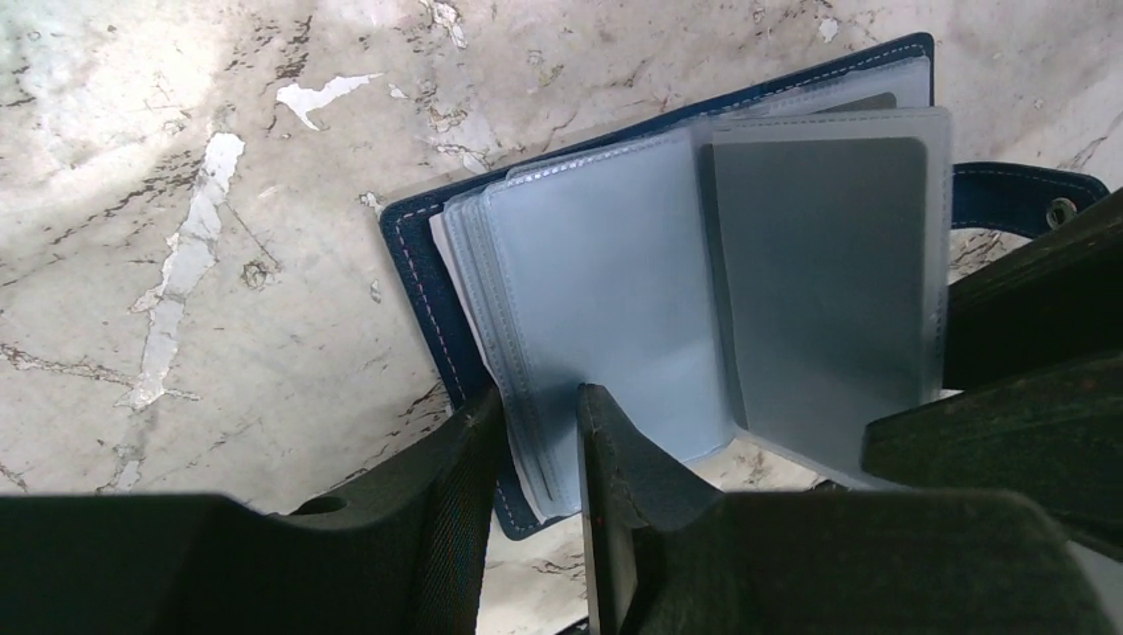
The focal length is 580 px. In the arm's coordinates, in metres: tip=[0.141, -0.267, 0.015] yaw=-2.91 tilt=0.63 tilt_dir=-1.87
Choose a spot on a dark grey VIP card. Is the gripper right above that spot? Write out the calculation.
Dark grey VIP card: pixel (812, 208)
Spot straight below the gripper: (538, 395)
Error right in the picture ~ 0.052 m
Error up in the picture ~ 0.049 m
Picture right, in the arm's axes = (cos(yaw), sin(yaw)) = (cos(-2.91), sin(-2.91)) = (-0.973, -0.230)
Picture up, in the arm's axes = (-sin(yaw), cos(yaw)) = (0.230, -0.973)
Move = error right * picture right + error up * picture up = 0.052 * (-0.973, -0.230) + 0.049 * (0.230, -0.973) = (-0.039, -0.060) m
Target = tip + move = (0.141, -0.267) + (-0.039, -0.060) = (0.102, -0.327) m
Distance to move = sqrt((-0.039)**2 + (-0.060)**2) = 0.072 m
Lined up (within 0.02 m)? 0.072 >= 0.02, so no
